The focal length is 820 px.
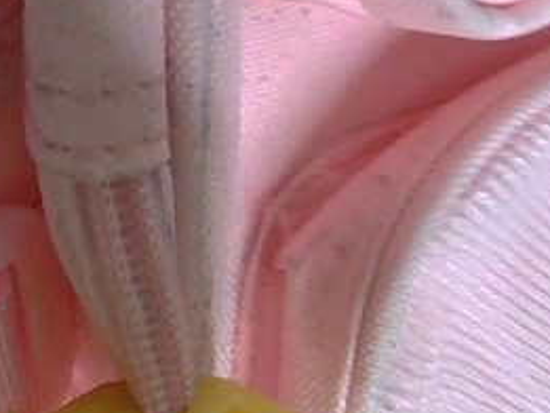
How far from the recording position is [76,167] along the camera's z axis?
0.077 m

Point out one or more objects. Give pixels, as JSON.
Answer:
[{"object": "bag", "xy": [523, 167]}]

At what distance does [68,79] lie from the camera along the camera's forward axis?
7.5 cm

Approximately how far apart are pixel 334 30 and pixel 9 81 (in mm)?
50

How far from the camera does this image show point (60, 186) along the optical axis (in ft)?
0.256

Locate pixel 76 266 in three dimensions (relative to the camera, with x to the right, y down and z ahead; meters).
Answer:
(-0.020, 0.006, 0.081)

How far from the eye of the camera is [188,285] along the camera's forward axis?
0.281ft

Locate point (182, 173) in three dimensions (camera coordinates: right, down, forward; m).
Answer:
(-0.009, -0.003, 0.083)

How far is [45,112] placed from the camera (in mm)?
76

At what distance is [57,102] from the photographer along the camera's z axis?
7.6 centimetres

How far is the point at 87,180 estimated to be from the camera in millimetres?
78

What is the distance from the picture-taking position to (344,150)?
0.423 feet

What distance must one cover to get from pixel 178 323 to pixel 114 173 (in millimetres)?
17

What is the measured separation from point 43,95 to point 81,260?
1.7 cm
